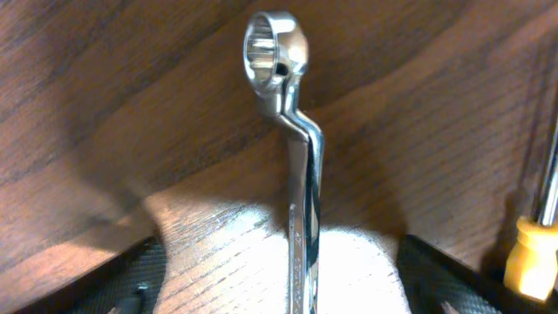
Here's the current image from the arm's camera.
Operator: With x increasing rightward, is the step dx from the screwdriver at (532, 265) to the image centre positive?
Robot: no
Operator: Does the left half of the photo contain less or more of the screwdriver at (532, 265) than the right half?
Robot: less
